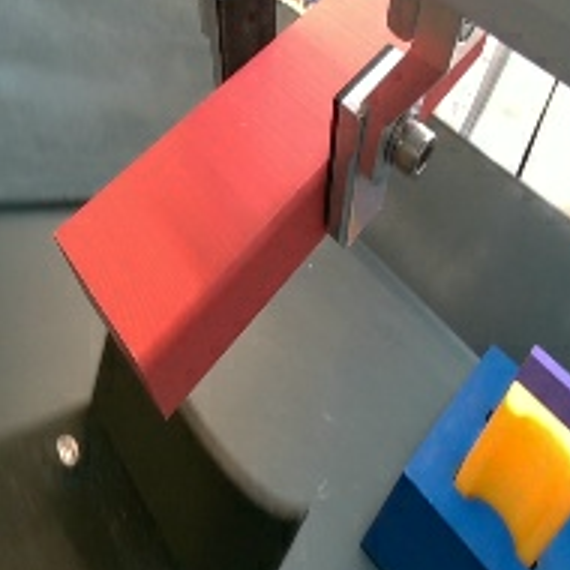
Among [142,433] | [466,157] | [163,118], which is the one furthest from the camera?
[466,157]

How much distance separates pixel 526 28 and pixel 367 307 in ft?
1.446

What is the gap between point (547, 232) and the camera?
1.677 feet

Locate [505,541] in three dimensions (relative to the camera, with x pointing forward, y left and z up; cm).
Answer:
(26.2, -12.0, -10.5)

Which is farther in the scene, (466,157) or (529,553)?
(466,157)

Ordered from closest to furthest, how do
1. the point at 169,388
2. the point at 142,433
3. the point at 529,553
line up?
the point at 169,388
the point at 142,433
the point at 529,553

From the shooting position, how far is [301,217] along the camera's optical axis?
0.121 meters

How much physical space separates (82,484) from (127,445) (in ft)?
0.077

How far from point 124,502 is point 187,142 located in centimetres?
15.3

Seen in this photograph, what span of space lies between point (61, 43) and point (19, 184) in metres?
0.101

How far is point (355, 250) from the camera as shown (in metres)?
0.586

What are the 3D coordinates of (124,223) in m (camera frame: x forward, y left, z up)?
(0.113, 0.039, 0.011)

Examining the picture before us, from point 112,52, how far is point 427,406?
1.205 feet

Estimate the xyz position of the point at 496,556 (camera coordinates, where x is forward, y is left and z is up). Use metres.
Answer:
(0.251, -0.110, -0.106)

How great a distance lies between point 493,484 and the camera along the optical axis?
0.893 feet

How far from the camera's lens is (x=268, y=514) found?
181 millimetres

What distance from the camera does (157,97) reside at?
0.441 m

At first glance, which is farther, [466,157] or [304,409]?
[466,157]

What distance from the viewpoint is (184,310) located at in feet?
0.341

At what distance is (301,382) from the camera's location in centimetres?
36.0

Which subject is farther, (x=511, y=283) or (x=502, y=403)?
(x=511, y=283)

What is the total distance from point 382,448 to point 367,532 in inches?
3.14

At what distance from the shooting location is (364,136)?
11.0cm
